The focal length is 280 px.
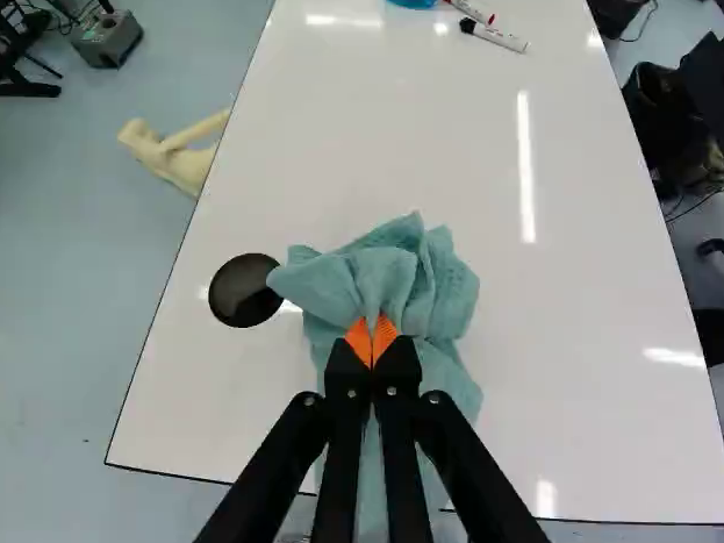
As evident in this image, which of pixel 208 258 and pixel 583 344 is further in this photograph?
pixel 208 258

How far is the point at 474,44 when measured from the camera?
0.47 metres

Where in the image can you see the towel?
(435, 281)

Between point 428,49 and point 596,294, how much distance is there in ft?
1.52

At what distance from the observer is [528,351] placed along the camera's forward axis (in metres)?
0.28

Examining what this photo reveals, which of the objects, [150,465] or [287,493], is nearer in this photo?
[287,493]

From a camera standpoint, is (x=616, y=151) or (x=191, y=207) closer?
(x=616, y=151)

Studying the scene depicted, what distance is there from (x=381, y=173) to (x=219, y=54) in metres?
1.98

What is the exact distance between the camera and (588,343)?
281mm

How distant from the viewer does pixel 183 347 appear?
11.80 inches

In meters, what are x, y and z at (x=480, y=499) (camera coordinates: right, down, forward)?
(0.038, 0.073, 0.084)

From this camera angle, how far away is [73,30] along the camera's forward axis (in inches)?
64.74

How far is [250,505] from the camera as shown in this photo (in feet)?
0.27

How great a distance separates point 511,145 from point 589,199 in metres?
0.12

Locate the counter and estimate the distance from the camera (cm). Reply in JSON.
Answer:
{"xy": [337, 143], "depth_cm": 40.1}

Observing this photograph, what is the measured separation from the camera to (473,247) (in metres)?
0.33

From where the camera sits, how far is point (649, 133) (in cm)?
102.2

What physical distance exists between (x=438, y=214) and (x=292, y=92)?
307 millimetres

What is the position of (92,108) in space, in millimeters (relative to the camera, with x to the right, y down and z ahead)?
(-1515, -916, 1579)
